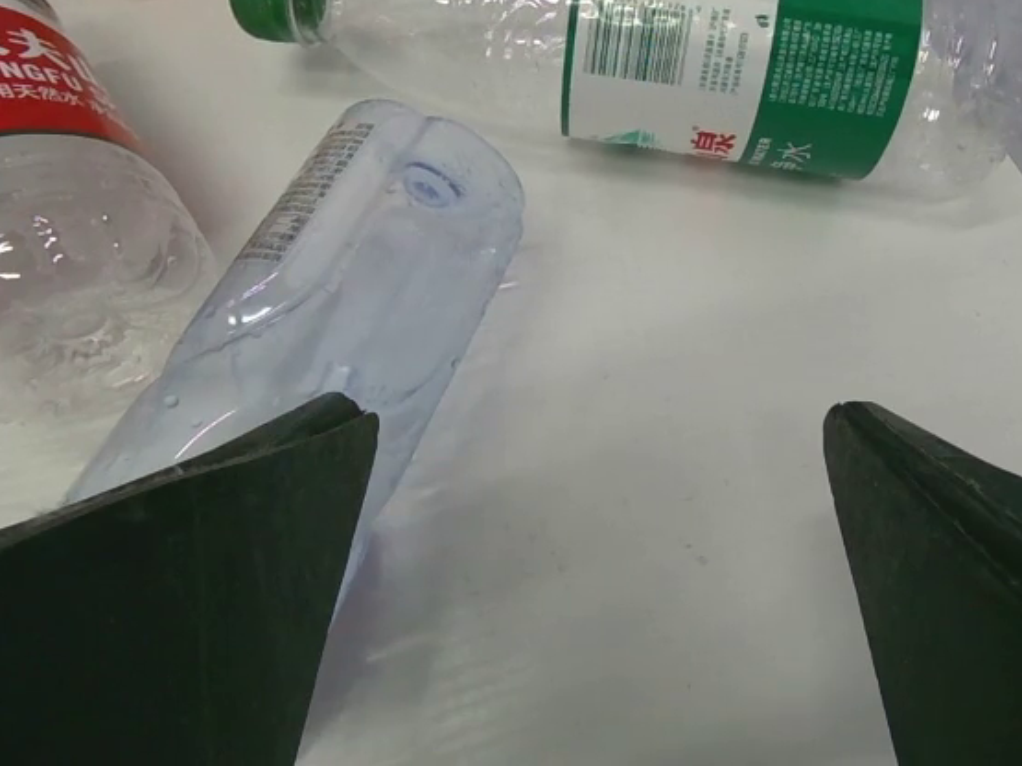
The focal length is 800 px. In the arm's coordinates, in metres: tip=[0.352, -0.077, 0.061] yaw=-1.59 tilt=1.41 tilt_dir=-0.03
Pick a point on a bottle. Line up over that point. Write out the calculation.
Bottle: at (731, 46)
Spot straight below the gripper: (579, 509)
Error right in the picture: about 0.036 m
Error up in the picture: about 0.110 m
Picture right, in the arm's axes = (cos(yaw), sin(yaw)) = (cos(-1.59), sin(-1.59)) = (-0.019, -1.000)
Picture up, in the arm's axes = (-sin(yaw), cos(yaw)) = (1.000, -0.019)
Move = error right * picture right + error up * picture up = 0.036 * (-0.019, -1.000) + 0.110 * (1.000, -0.019) = (0.109, -0.038) m
Target = tip + move = (0.352, -0.077) + (0.109, -0.038) = (0.461, -0.115) m
Distance to move = sqrt(0.109^2 + (-0.038)^2) = 0.115 m
Lined up to begin with (within 0.02 m)? 0.115 >= 0.02, so no
